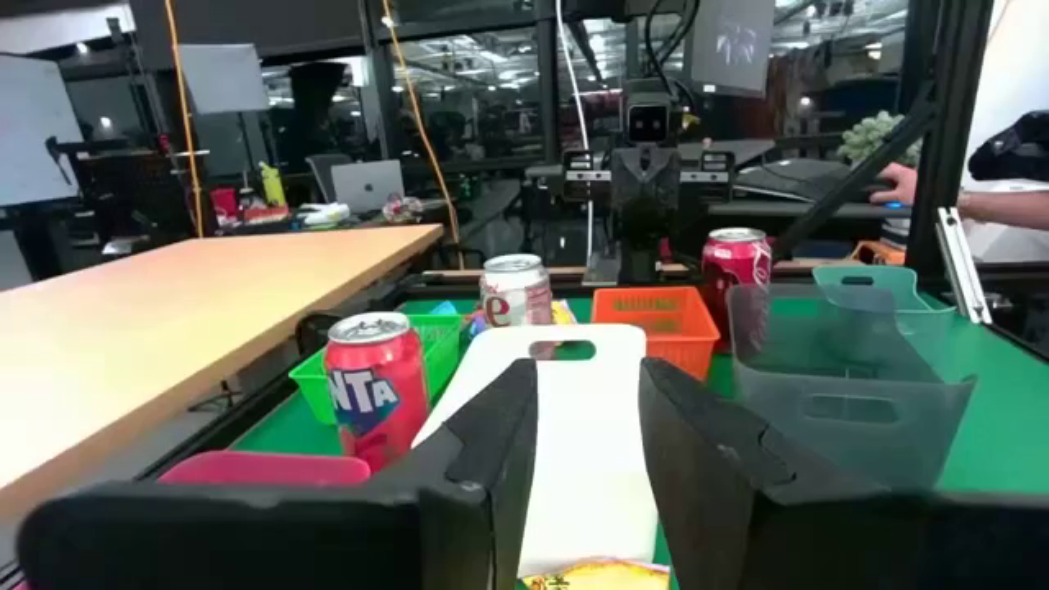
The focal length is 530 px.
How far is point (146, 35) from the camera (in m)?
2.983
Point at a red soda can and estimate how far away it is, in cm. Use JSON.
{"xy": [372, 358], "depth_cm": 33.6}
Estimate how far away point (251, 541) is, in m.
0.036
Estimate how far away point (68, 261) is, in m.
3.284
